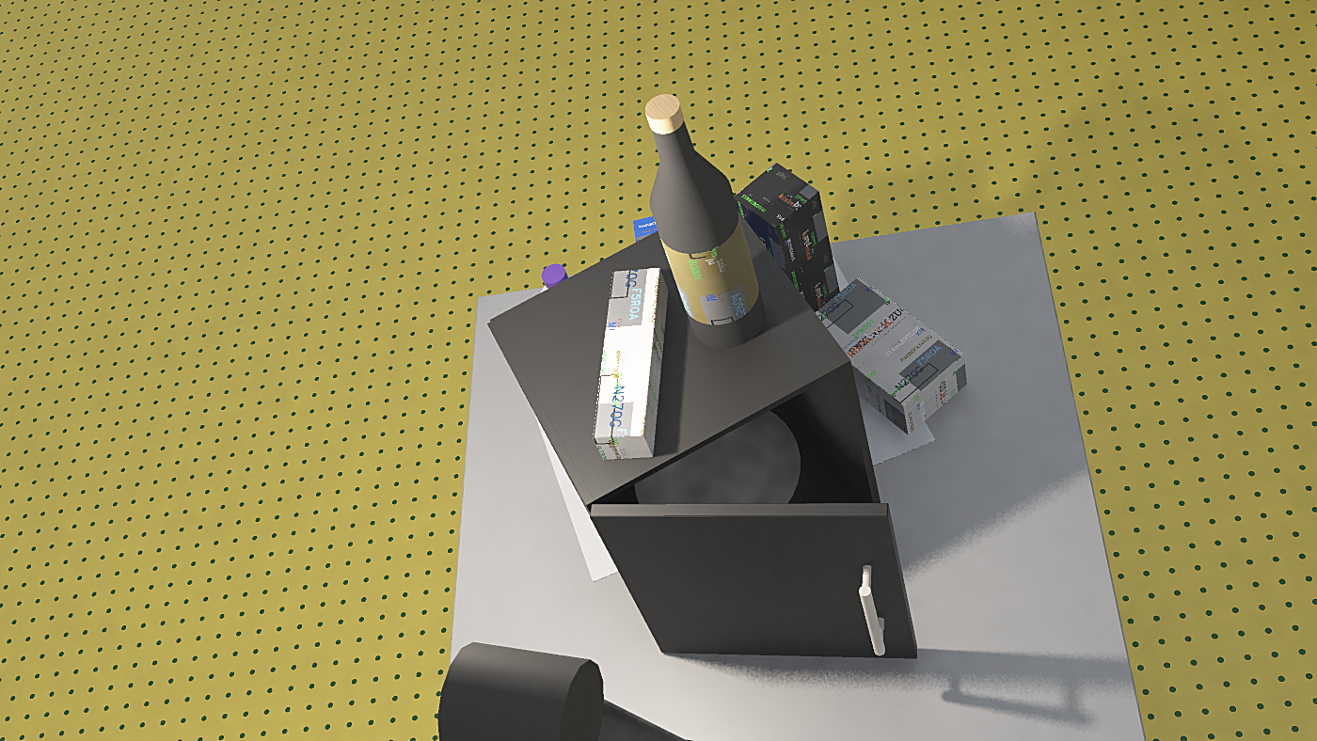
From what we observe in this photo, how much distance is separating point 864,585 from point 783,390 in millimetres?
200

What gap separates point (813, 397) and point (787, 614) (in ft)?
0.86

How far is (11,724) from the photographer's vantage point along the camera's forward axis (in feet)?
8.38

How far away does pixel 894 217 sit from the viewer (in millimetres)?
2756

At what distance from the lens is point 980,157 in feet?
9.16

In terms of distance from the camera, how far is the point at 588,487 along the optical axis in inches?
55.92

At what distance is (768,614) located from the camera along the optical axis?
153.2 centimetres

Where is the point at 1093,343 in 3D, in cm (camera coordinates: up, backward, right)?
(4.5, -250.4, 73.2)

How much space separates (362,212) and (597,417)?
1.80 meters

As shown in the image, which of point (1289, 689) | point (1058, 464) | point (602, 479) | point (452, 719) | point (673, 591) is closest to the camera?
point (452, 719)

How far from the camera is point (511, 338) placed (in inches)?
60.92

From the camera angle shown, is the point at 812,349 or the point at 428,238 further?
the point at 428,238

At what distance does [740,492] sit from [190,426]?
1.50 metres

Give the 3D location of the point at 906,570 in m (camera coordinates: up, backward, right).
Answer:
(-0.221, -1.644, 0.274)

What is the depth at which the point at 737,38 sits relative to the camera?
3.13 meters

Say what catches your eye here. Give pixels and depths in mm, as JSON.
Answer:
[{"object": "box", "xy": [631, 365], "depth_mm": 1441}]

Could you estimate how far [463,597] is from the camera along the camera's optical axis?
175.1cm

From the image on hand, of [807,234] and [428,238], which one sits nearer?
[807,234]
